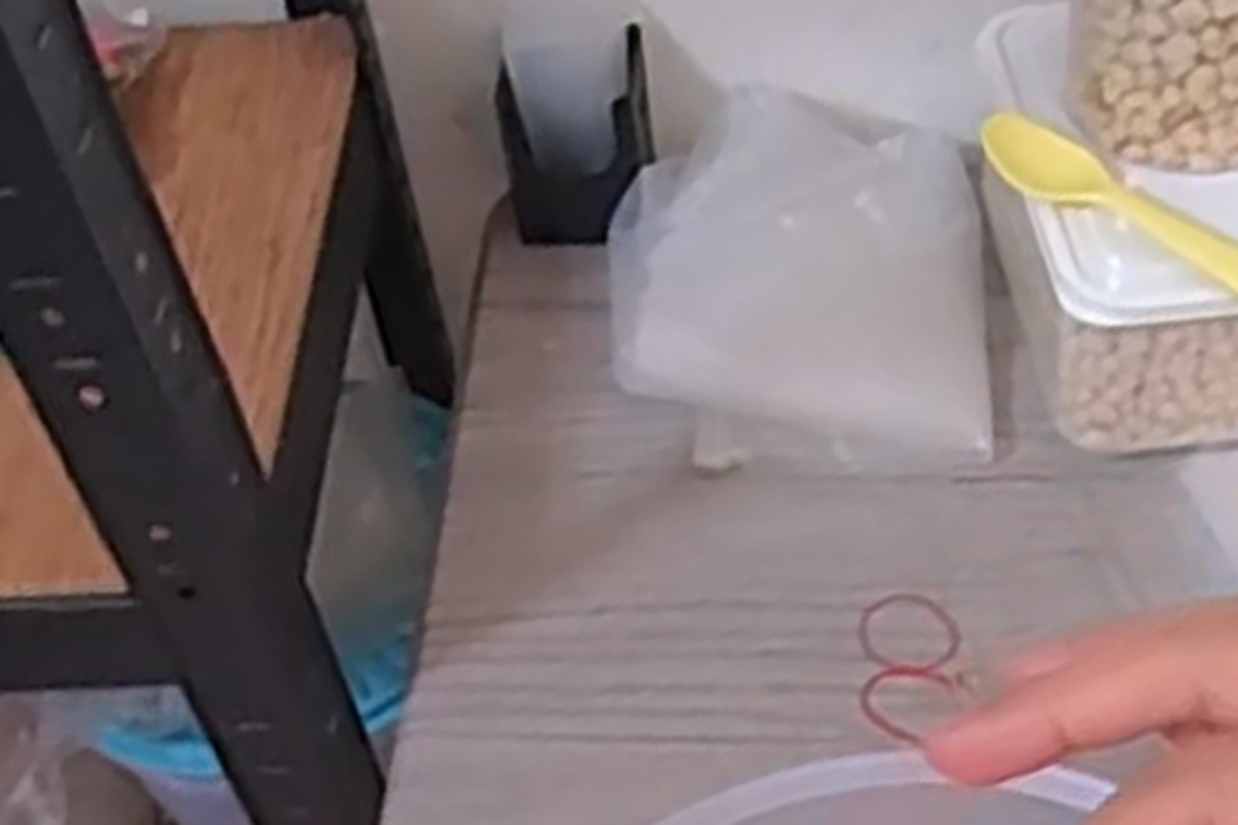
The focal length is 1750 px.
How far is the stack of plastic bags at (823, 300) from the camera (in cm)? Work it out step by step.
Edges: (610, 278), (984, 278)
Physical span ≈ 15.9 cm
Span in the image = 984 − 610 = 374 px
Distance from the camera = focal length × physical span / span in the image = 1750 × 15.9 / 374 = 74.4 cm
